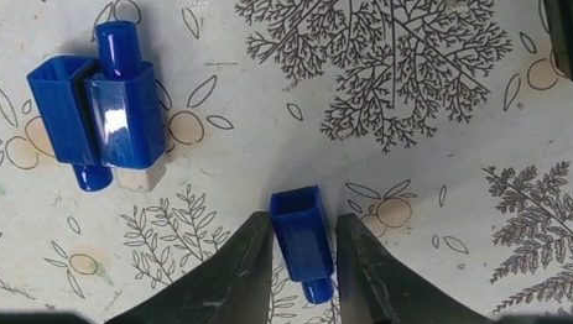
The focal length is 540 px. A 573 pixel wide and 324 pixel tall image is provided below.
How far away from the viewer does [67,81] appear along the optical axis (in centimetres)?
11.7

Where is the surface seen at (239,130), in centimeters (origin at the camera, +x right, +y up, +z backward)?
(-1.2, 0.8, -13.9)

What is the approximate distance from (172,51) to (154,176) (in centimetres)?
3.1

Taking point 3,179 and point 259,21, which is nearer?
point 259,21

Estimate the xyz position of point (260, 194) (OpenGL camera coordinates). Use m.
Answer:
(-0.007, -0.009, -0.148)

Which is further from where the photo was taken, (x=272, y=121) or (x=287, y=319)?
(x=287, y=319)

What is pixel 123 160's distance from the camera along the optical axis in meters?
0.128

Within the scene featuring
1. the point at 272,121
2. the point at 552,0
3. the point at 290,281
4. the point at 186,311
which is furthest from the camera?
the point at 290,281

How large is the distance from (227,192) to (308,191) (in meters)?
0.023

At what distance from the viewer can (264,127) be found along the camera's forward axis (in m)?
0.138

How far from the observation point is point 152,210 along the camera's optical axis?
0.153 metres

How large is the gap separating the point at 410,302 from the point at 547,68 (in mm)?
77

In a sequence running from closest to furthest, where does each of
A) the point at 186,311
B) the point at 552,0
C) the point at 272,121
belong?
1. the point at 186,311
2. the point at 552,0
3. the point at 272,121

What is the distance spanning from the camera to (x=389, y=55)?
0.126 metres

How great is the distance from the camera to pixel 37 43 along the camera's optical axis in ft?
0.425

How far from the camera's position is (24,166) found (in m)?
0.147

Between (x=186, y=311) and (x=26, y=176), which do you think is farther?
(x=26, y=176)

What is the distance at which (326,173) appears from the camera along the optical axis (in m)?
0.144

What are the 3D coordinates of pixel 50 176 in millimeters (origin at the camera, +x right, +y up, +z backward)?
(-64, -4, -149)

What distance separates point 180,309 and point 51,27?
8.3 centimetres

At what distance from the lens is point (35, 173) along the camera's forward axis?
0.487 ft

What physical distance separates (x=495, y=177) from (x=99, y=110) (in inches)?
3.99

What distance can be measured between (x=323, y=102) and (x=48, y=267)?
99 millimetres
